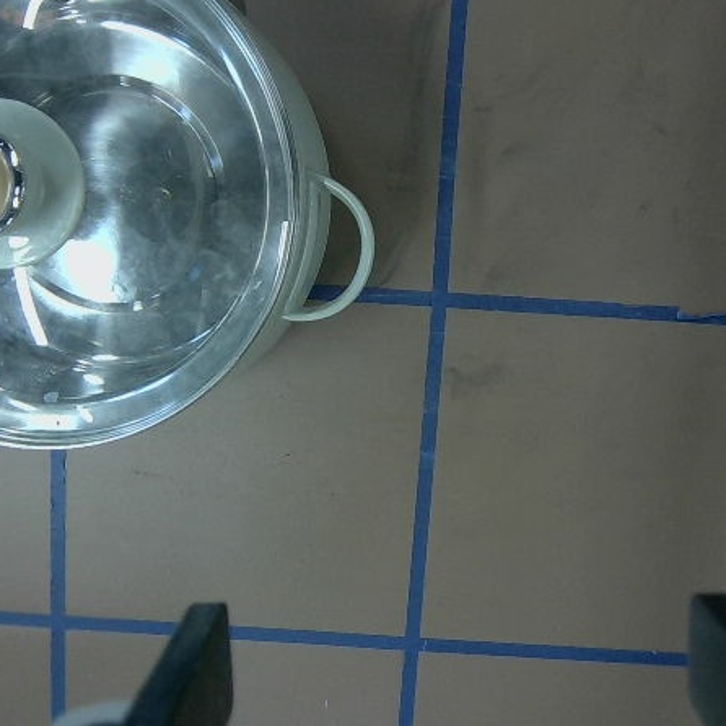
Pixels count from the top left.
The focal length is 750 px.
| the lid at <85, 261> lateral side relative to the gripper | left |
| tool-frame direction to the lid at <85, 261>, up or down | up |
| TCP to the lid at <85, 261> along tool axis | 23 centimetres |
